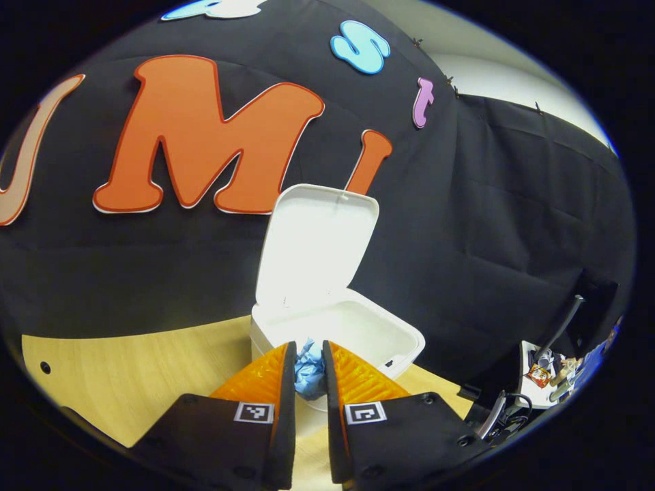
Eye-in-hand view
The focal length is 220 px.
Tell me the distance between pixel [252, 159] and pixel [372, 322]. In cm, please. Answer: I'd say 38.1 cm.
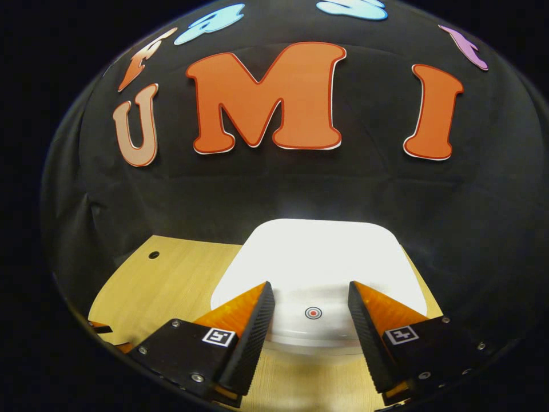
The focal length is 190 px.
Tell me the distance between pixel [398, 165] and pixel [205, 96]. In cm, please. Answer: I'd say 41.2 cm.
